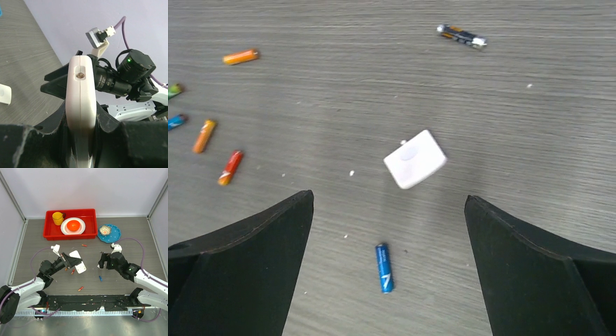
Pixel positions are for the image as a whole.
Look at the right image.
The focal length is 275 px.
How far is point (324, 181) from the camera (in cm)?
27.5
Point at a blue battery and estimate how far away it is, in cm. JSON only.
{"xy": [384, 267], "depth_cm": 24.6}
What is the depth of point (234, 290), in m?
0.08
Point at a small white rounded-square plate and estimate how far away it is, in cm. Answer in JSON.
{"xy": [414, 160], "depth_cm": 24.4}
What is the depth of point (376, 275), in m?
0.26
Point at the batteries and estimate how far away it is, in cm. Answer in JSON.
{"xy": [231, 168], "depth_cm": 30.3}
